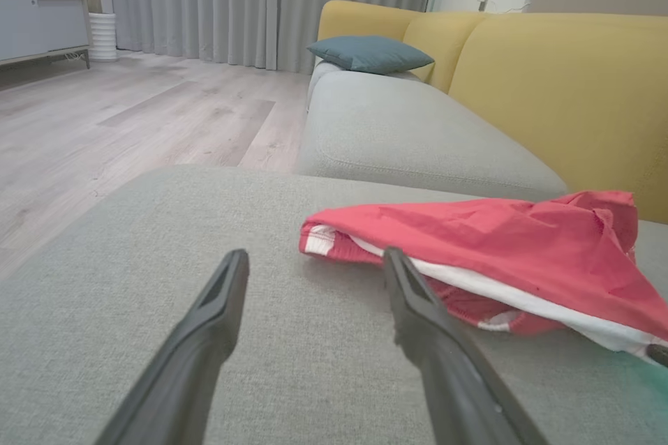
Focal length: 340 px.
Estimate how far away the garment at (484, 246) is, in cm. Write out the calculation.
Actual span: about 25.7 cm
Edge pixels: (314, 214), (646, 278)
Span in pixels = sqrt((646 - 314)^2 + (278 - 214)^2) = 338 px
Distance from the camera = focal length * actual span / span in pixels = 340 * 25.7 / 338 = 25.9 cm
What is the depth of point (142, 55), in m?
3.311
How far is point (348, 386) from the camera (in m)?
0.211
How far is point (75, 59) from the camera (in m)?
2.749
